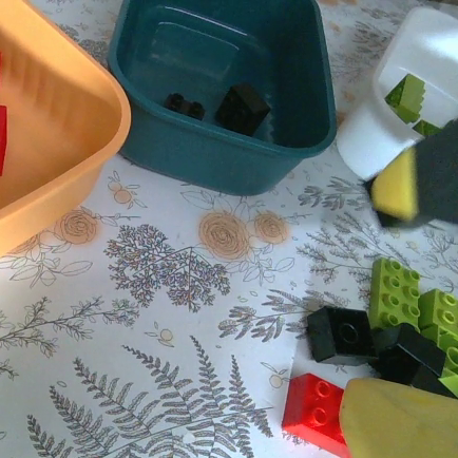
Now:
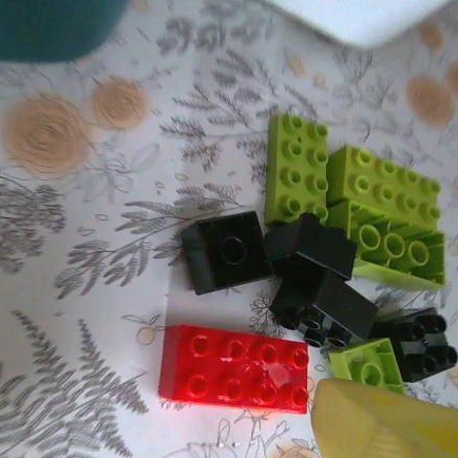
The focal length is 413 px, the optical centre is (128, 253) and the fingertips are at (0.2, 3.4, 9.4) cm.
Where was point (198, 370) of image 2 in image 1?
[321, 405]
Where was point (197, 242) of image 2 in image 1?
[324, 320]
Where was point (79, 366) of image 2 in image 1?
[228, 386]
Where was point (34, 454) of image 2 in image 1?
[190, 437]
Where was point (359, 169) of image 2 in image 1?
[445, 306]
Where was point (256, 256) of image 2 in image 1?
[366, 342]
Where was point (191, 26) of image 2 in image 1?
[321, 193]
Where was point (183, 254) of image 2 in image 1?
[307, 333]
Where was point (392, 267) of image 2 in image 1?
out of view
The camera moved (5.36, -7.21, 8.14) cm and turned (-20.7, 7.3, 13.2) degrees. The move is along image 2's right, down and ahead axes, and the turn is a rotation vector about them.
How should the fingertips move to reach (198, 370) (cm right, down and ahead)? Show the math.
Same point in image 1: (321, 405)
Lens distortion: small
Without the rotation = (321, 405) rotated by (20.7, -7.3, -13.2) degrees = (263, 210)
Disparity in y = 210 - 370 = -160 px
Pixels from centre = 210 - 253 = -43 px
Depth = (focal length * move down - pixels from centre * move ahead) / disparity = (413 * (-7.21) - (-43) * 8.14) / (-160) = (-2977.73 - (-350.02)) / (-160) = -2627.71 / (-160) = 16.4 cm
Right of the camera = (x - centre x) * depth / focal length = (198 - 128) * 16.4 / 413 = 2.8 cm
Down from the camera = (y - centre y) * depth / focal length = (370 - 253) * 16.4 / 413 = 4.6 cm
From the fingertips = (right, down, depth) - fingertips = (2.8, 4.6, 16.4) - (0.2, 3.4, 9.4) = (2.6, 1.2, 7.0) cm
Is that point where the fingertips would close? no
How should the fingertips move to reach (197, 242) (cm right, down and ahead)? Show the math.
Same point in image 1: (324, 320)
Lens distortion: small
Without the rotation = (324, 320) rotated by (20.7, -7.3, -13.2) degrees = (260, 131)
Disparity in y = 131 - 242 = -111 px
Pixels from centre = 131 - 253 = -122 px
Depth = (focal length * move down - pixels from centre * move ahead) / disparity = (413 * (-7.21) - (-122) * 8.14) / (-111) = (-2977.73 - (-993.08)) / (-111) = -1984.65 / (-111) = 17.9 cm
Right of the camera = (x - centre x) * depth / focal length = (197 - 128) * 17.9 / 413 = 3.0 cm
Down from the camera = (y - centre y) * depth / focal length = (242 - 253) * 17.9 / 413 = -0.5 cm
From the fingertips = (right, down, depth) - fingertips = (3.0, -0.5, 17.9) - (0.2, 3.4, 9.4) = (2.8, -3.9, 8.5) cm
Is that point where the fingertips would close? no
